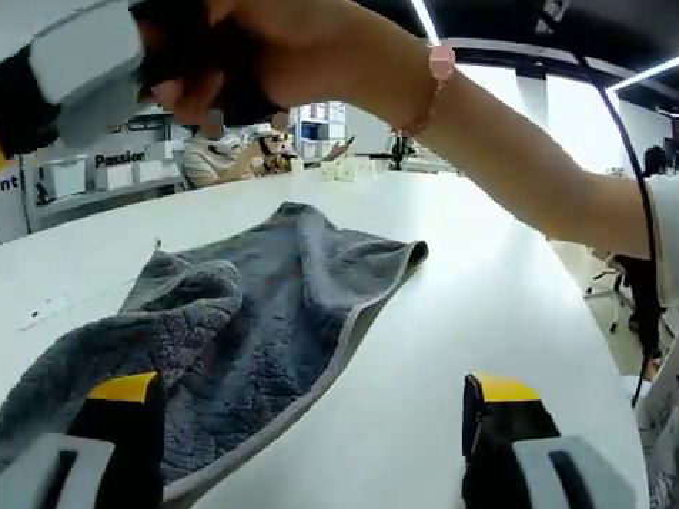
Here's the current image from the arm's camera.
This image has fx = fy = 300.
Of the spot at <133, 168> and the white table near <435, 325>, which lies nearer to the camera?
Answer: the white table near <435, 325>
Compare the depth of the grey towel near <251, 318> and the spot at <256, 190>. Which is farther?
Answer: the spot at <256, 190>
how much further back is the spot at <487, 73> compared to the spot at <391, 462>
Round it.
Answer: approximately 159 in
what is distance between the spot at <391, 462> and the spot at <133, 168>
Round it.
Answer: approximately 101 in
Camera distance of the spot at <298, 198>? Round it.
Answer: approximately 34 in
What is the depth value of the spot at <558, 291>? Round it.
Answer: approximately 13 in
